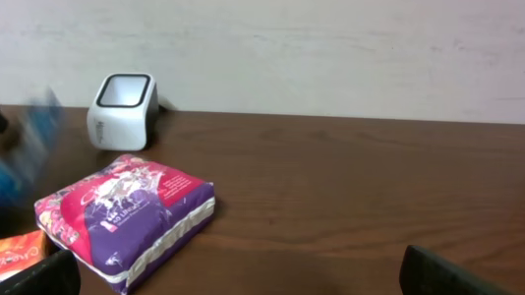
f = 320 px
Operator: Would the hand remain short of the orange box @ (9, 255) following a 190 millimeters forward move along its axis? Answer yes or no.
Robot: no
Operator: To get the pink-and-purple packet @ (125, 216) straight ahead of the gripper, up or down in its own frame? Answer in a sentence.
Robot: To aim directly at the pink-and-purple packet @ (125, 216), the end effector must shift, in its own frame, down.
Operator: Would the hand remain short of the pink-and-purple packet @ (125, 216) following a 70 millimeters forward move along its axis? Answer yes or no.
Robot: yes
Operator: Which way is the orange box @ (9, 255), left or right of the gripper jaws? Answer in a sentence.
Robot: The orange box @ (9, 255) lies to the gripper's left.
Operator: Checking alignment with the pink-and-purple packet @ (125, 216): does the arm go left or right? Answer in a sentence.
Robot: The lateral correction needed for the pink-and-purple packet @ (125, 216) is to the left.
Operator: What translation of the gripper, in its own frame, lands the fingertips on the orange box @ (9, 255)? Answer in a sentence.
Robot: The TCP reaches the orange box @ (9, 255) after a tool-frame translation of 195 millimeters left, 114 millimeters down and 140 millimeters forward.
